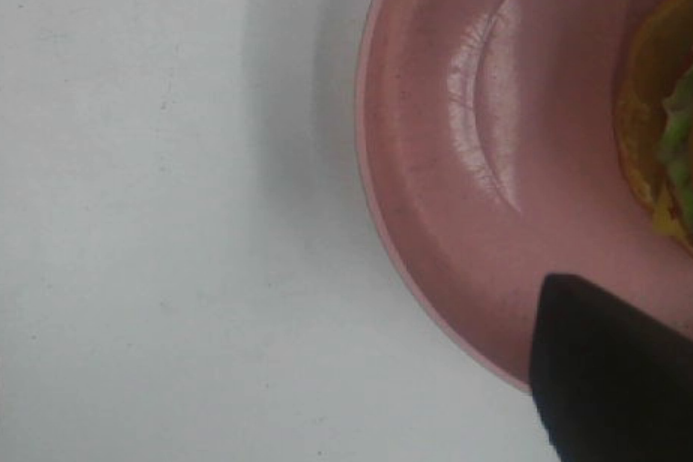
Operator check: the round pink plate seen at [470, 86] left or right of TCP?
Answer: right
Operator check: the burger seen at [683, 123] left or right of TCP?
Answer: right
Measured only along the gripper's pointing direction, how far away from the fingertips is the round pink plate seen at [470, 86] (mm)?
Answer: 141
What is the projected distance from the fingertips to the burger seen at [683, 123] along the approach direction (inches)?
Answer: 3.6
